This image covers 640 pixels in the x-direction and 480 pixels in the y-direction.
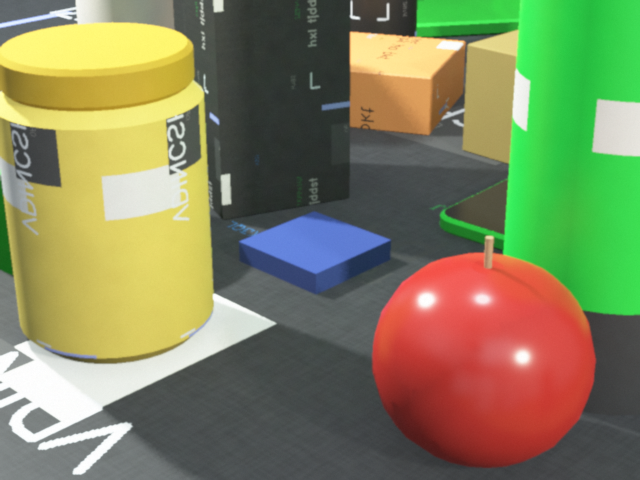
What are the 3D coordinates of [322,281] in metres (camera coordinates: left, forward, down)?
(-0.001, 0.490, 0.018)

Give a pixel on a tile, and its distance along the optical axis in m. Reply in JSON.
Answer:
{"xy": [315, 252], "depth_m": 0.505}

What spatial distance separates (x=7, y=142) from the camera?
0.407 metres

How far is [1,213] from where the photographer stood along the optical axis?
497mm

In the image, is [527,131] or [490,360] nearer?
[490,360]

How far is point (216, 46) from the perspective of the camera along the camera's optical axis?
52.7cm

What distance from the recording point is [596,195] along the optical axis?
1.219ft

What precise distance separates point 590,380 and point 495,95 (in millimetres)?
294

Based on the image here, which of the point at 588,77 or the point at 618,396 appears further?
the point at 618,396

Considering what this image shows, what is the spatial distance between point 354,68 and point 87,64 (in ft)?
1.013

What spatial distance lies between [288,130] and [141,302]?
16.4 centimetres

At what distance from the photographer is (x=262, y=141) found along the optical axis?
0.555m

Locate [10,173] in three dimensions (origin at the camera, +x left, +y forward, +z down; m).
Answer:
(0.112, 0.413, -0.024)

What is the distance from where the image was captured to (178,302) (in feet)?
1.419

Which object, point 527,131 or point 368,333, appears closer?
point 527,131

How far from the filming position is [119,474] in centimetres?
37.2

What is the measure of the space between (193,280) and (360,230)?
0.114 m

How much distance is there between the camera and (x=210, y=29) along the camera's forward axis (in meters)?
0.529
